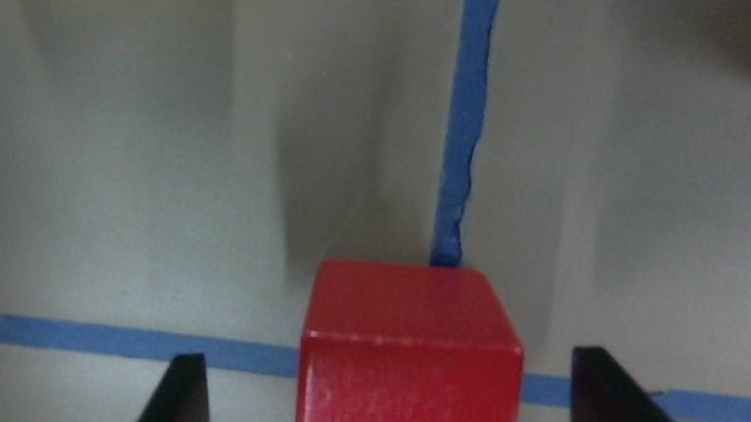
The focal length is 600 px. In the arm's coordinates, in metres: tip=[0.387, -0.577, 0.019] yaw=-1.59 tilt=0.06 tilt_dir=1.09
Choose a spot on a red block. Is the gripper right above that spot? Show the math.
Red block: at (408, 361)
Where the gripper would land: (384, 363)
Gap right in the picture: about 0.005 m
Gap up in the picture: about 0.013 m
Picture right, in the arm's axes = (cos(yaw), sin(yaw)) = (cos(-1.59), sin(-1.59)) = (-0.019, -1.000)
Picture up, in the arm's axes = (-sin(yaw), cos(yaw)) = (1.000, -0.019)
Move = gap right * picture right + gap up * picture up = 0.005 * (-0.019, -1.000) + 0.013 * (1.000, -0.019) = (0.013, -0.005) m
Goal = tip + move = (0.387, -0.577) + (0.013, -0.005) = (0.400, -0.582) m
Length of the move = sqrt(0.013^2 + (-0.005)^2) = 0.014 m
Lined up (within 0.02 m)? 0.014 < 0.02, so yes
